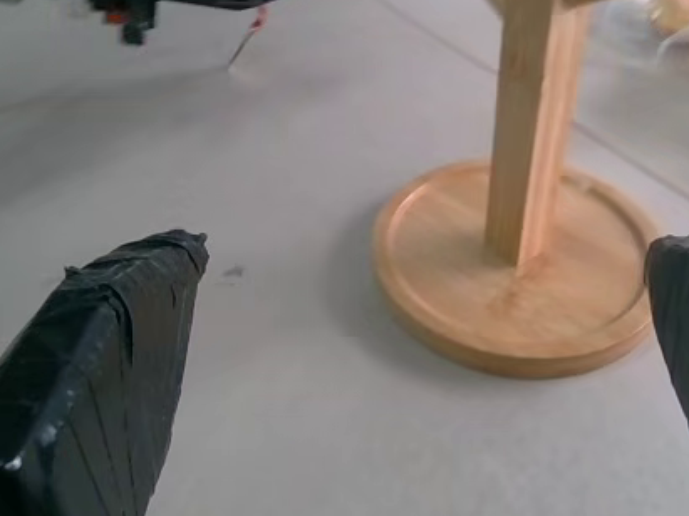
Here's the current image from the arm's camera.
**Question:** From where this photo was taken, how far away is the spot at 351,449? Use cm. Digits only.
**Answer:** 22.8

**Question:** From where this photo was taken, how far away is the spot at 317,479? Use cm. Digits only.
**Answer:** 22.1

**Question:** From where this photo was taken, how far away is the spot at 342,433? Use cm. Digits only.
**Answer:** 23.3

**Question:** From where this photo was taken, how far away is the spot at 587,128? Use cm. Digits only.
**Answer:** 36.1

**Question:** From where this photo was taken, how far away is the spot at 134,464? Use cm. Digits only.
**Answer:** 7.7

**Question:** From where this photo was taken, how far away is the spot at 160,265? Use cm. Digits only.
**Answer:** 8.7

